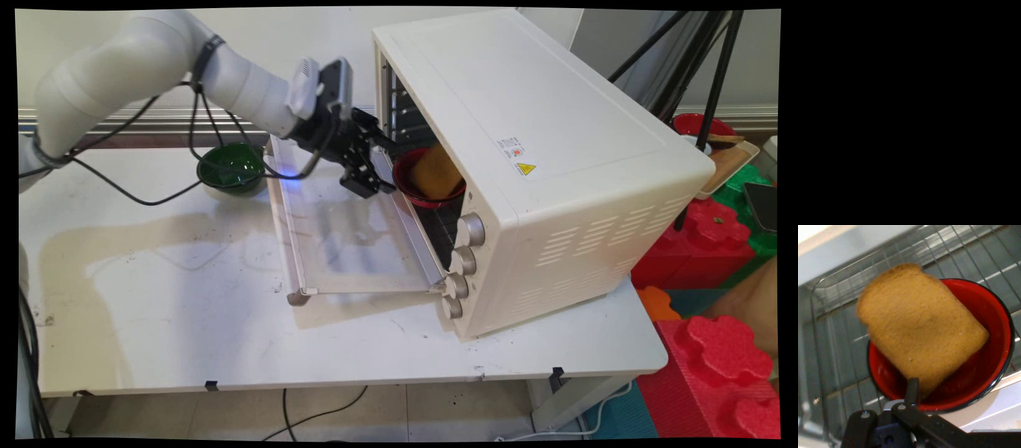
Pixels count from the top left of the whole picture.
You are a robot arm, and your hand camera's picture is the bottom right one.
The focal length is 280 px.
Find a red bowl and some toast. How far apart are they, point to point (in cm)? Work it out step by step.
Red bowl: at (991, 337), depth ≈ 30.8 cm
Toast: at (920, 324), depth ≈ 30.6 cm
Difference in the image plane ≈ 8.0 cm
Depth difference = 30.8 - 30.6 = 0.2 cm
Straight-line distance = sqrt(difference in the image plane^2 + depth difference^2) = sqrt(8.0^2 + 0.2^2) = 8.0 cm
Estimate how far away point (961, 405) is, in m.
0.255
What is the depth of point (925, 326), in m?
0.307
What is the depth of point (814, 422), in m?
0.331
